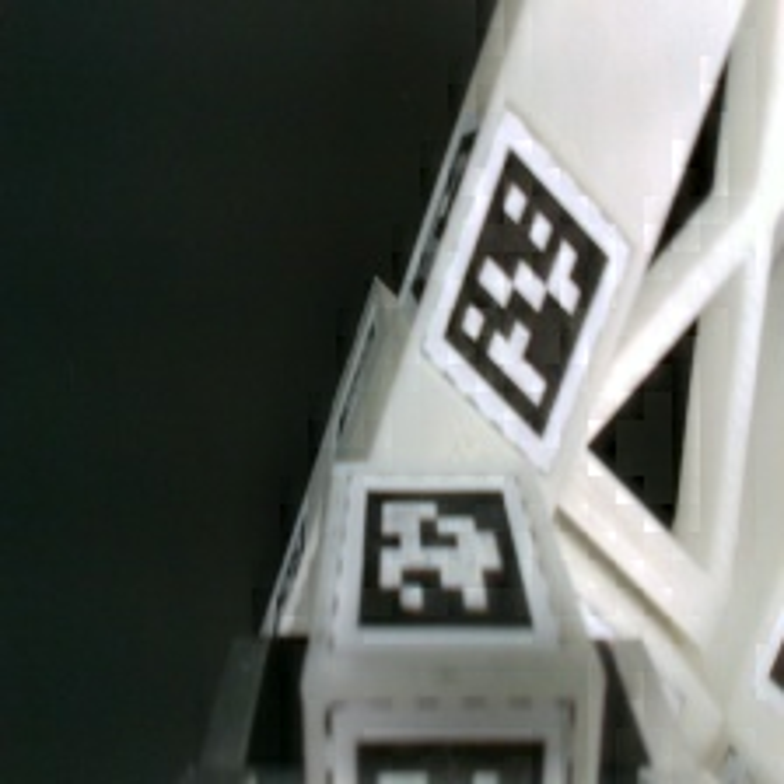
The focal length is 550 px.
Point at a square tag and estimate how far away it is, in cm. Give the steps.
Pixel: (523, 302)
Endpoints: (448, 266), (604, 318)
Size in the image = sqrt((604 - 448)^2 + (318 - 266)^2) = 164 px
Real size: about 3.4 cm
Distance = focal length * real size / size in the image = 550 * 3.4 / 164 = 11.4 cm
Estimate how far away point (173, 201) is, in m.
0.18
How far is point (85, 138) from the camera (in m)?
0.18
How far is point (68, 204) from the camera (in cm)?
17.9
